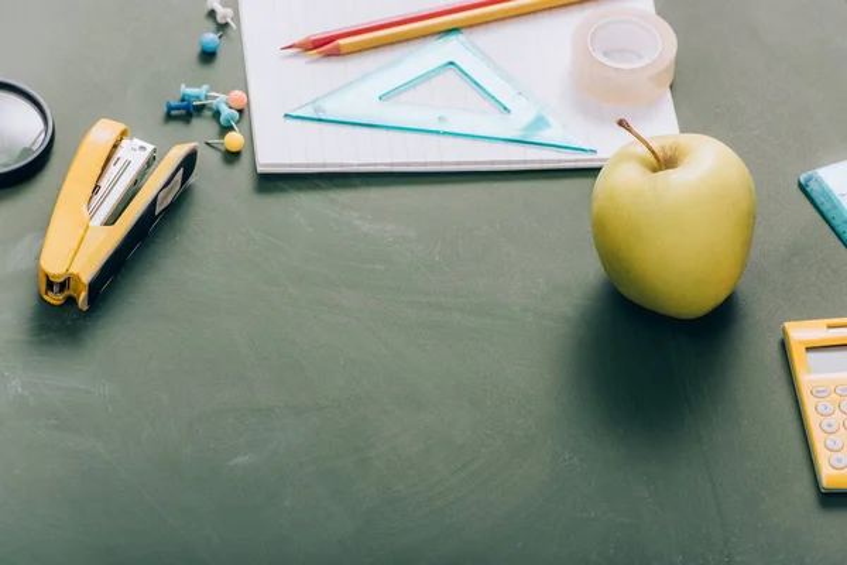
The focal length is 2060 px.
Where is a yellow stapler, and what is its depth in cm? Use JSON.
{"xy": [107, 209], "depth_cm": 95.0}
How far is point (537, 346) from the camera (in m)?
0.95
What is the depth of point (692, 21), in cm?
105.4
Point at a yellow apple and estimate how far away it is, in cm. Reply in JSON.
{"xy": [674, 222], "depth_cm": 90.5}
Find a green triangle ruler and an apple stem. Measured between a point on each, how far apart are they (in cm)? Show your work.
Green triangle ruler: at (443, 120), depth ≈ 100.3 cm
Apple stem: at (643, 141), depth ≈ 92.3 cm
Gap in the image plane ≈ 9.0 cm
Depth gap = 100.3 − 92.3 = 8.0 cm
Distance = √(gap in the image plane² + depth gap²) = √(9.0² + 8.0²) = 12.0 cm
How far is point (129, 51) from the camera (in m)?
1.02
